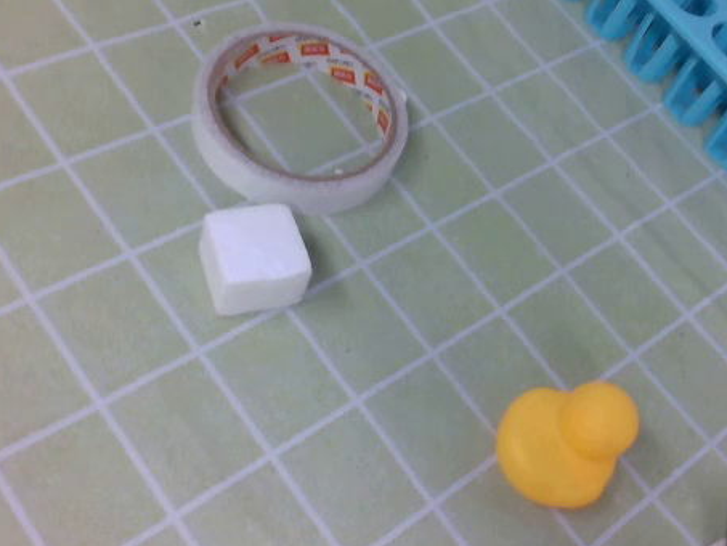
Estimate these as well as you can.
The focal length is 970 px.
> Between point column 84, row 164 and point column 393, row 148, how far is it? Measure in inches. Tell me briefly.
Roughly 5 inches in a straight line.
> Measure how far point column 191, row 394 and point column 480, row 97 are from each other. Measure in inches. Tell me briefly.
Just about 9 inches.
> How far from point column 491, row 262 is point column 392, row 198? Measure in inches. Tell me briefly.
approx 2 inches
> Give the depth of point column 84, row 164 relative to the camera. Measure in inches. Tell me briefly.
Maybe 16 inches.
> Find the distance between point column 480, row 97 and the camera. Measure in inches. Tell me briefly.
About 19 inches from the camera.
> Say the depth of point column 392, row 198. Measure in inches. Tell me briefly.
It's about 17 inches away.
